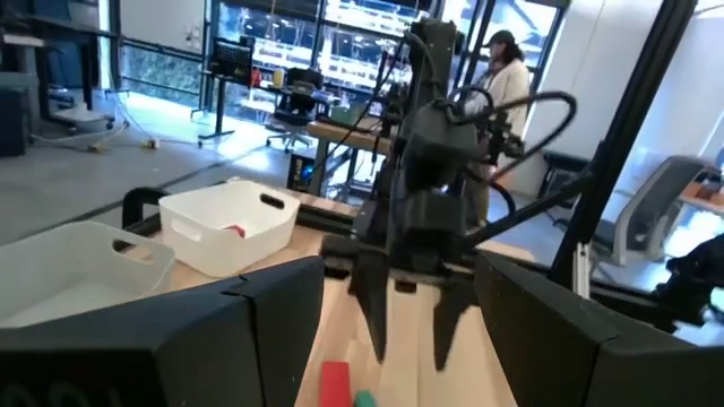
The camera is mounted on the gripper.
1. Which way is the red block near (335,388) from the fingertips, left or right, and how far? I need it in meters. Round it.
left: 0.04 m
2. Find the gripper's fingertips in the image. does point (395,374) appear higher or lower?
lower
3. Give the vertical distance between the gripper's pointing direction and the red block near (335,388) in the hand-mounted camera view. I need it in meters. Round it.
down: 0.24 m
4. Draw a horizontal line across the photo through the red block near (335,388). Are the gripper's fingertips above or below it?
above
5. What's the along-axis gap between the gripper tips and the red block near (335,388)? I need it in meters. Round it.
roughly 0.19 m
